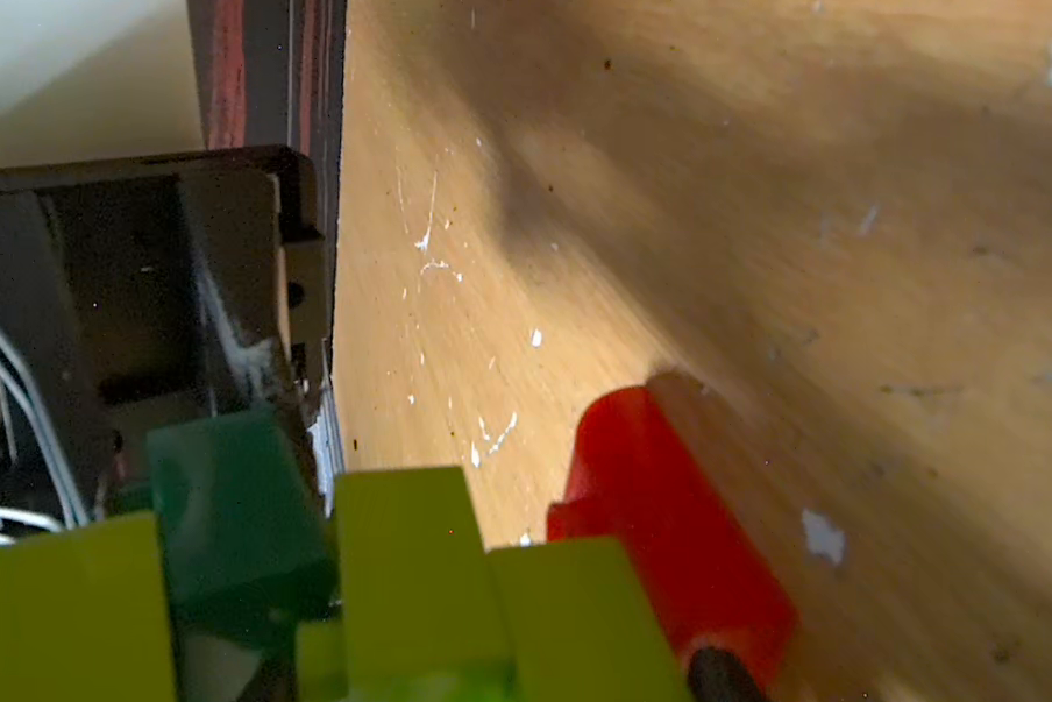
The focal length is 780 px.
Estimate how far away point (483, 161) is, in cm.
22.3
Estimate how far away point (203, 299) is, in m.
0.150
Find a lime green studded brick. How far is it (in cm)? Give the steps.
Position in the image: (414, 653)
Endpoints: (302, 674), (504, 627)
Apparent size = sqrt((504 - 302)**2 + (674 - 627)**2) = 207 px
Real size ~ 2.3 cm
Depth = focal length * real size / apparent size = 780 * 2.3 / 207 = 8.7 cm
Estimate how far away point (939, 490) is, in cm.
7.7
